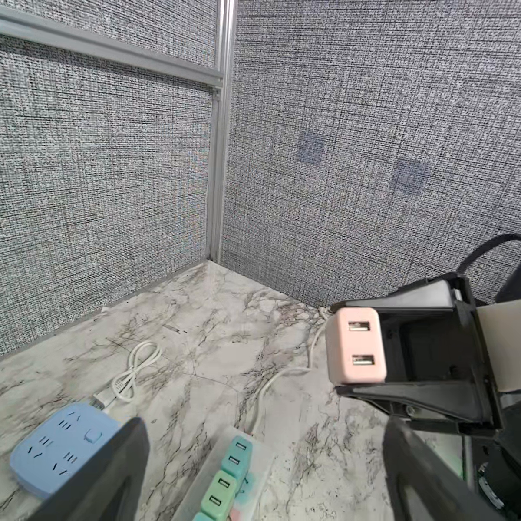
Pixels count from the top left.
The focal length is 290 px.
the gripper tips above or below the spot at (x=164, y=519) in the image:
above
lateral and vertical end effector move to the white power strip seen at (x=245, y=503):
left 1.6 cm, down 29.1 cm
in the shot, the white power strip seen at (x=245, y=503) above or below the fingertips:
below
